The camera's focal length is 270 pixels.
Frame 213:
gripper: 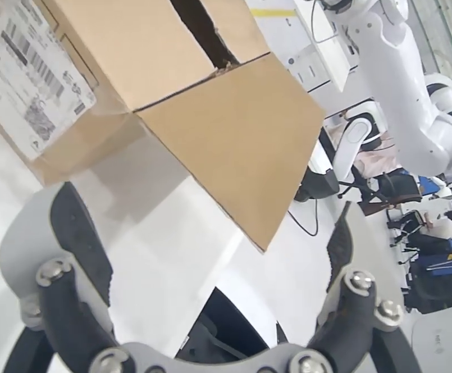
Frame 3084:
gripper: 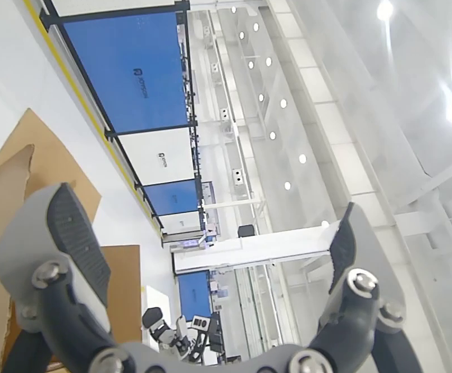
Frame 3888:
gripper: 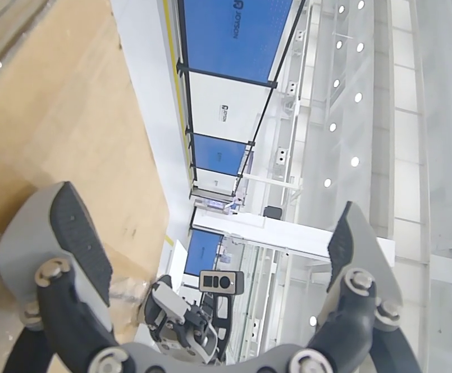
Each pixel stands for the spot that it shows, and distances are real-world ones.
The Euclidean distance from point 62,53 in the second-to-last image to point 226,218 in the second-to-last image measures 5.4 m.
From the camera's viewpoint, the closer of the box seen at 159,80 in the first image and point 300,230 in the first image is the box seen at 159,80 in the first image.
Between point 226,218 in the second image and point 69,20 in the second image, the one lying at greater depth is point 226,218 in the second image.
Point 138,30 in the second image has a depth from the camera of 2.2 m.
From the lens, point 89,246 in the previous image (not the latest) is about 0.1 m away.
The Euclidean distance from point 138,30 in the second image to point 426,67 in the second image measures 4.3 m.
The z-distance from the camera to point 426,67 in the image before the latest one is 4.1 m.
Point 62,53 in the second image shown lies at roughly 2.2 m from the camera.
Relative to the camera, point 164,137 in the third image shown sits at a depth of 3.3 m.
